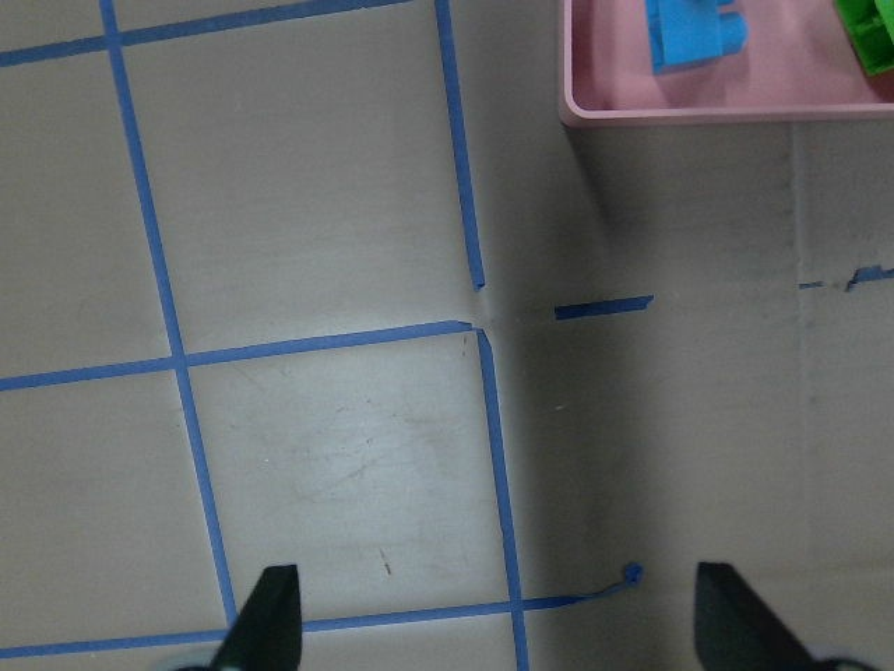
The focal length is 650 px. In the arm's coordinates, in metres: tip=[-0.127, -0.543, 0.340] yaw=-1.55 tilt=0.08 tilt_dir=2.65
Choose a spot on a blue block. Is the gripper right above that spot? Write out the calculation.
Blue block: pixel (690, 34)
Spot straight below the gripper: (484, 333)
Error right in the picture ≈ 0.135 m
Error up in the picture ≈ 0.205 m
Picture right, in the arm's axes = (cos(yaw), sin(yaw)) = (cos(-1.55), sin(-1.55)) = (0.021, -1.000)
Picture up, in the arm's axes = (-sin(yaw), cos(yaw)) = (1.000, 0.021)
Move = error right · picture right + error up · picture up = 0.135 · (0.021, -1.000) + 0.205 · (1.000, 0.021) = (0.208, -0.131) m
Goal = tip + move = (-0.127, -0.543) + (0.208, -0.131) = (0.081, -0.674) m
Length of the move = √(0.208² + (-0.131)²) = 0.246 m
Lined up (within 0.02 m)? 0.246 ≥ 0.02, so no
